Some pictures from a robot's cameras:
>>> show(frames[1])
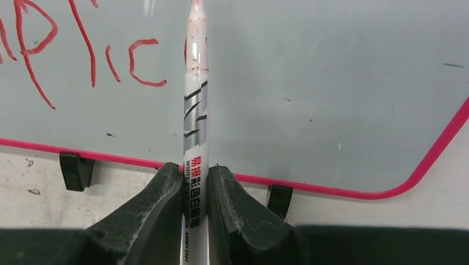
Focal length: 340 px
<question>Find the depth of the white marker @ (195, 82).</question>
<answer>approx. 12.5 centimeters</answer>
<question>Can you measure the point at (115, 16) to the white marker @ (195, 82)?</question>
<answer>approx. 6.4 centimeters</answer>
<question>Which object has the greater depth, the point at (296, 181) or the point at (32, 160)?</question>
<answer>the point at (32, 160)</answer>
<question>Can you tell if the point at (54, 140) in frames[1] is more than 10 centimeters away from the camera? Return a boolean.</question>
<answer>true</answer>
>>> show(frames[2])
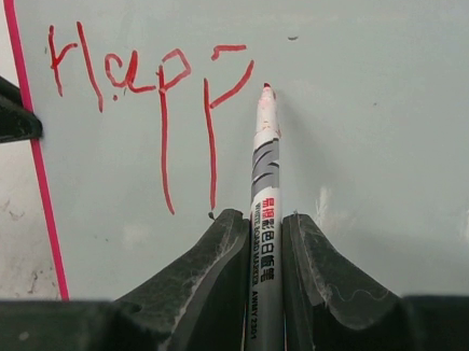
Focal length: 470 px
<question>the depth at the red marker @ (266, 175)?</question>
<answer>approx. 15.3 centimeters</answer>
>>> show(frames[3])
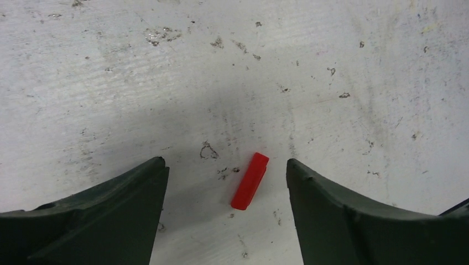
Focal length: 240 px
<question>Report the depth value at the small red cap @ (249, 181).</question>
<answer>approx. 17.3 centimeters</answer>
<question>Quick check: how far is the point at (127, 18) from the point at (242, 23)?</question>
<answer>approx. 7.2 centimeters</answer>
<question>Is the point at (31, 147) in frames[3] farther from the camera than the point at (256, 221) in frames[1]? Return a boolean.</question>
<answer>true</answer>
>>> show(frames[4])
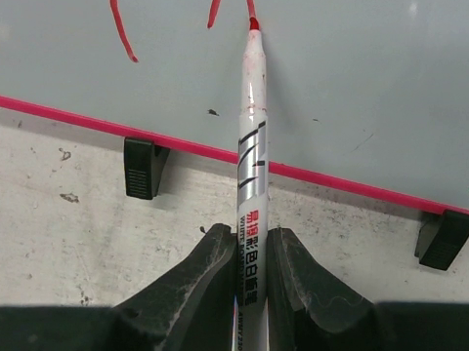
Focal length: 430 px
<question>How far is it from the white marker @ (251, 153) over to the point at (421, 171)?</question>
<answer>approx. 7.8 centimeters</answer>
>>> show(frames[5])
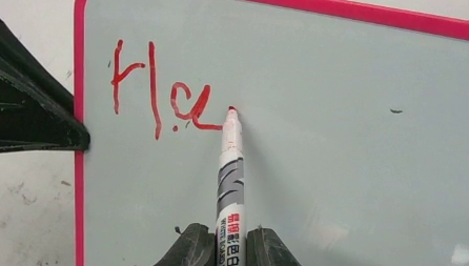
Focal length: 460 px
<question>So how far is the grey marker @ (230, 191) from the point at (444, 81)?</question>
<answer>approx. 8.3 centimeters</answer>
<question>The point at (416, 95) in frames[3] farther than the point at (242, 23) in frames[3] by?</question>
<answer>approx. 6.3 centimeters</answer>
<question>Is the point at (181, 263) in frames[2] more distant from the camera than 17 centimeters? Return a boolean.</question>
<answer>false</answer>
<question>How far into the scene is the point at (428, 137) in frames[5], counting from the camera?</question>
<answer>approx. 16.4 centimeters</answer>
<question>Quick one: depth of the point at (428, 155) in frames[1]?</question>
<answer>approx. 19.0 centimeters</answer>
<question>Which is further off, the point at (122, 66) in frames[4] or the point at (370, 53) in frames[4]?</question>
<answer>the point at (122, 66) in frames[4]</answer>
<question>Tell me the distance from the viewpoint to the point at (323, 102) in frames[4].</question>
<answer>approx. 16.0 centimeters</answer>
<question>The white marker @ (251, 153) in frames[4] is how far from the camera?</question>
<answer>approx. 13.6 centimeters</answer>
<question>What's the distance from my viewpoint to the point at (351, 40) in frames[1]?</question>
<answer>approx. 14.9 centimeters</answer>
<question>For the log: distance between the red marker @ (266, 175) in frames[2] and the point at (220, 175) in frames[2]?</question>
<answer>approx. 8.0 centimeters</answer>
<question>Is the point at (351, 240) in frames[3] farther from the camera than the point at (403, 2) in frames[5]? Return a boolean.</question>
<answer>false</answer>
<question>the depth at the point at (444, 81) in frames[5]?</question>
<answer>approx. 15.9 centimeters</answer>
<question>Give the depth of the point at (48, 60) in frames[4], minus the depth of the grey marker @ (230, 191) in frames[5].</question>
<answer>2.6 centimeters</answer>
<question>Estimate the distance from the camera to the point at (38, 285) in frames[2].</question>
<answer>approx. 43.4 centimeters</answer>
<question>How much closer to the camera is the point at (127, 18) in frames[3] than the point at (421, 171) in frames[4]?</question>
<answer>2.9 centimeters</answer>
